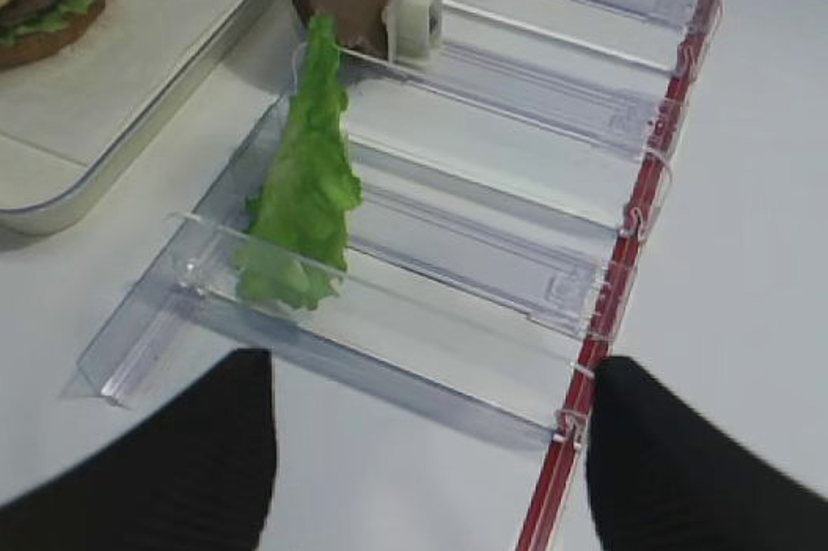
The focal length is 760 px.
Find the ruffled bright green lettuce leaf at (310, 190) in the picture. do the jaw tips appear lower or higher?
In the picture, the jaw tips appear lower than the ruffled bright green lettuce leaf at (310, 190).
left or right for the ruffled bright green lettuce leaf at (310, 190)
The side of the gripper that the ruffled bright green lettuce leaf at (310, 190) is on is the left.
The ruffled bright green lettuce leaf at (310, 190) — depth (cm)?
The camera is separated from the ruffled bright green lettuce leaf at (310, 190) by 27.3 cm.
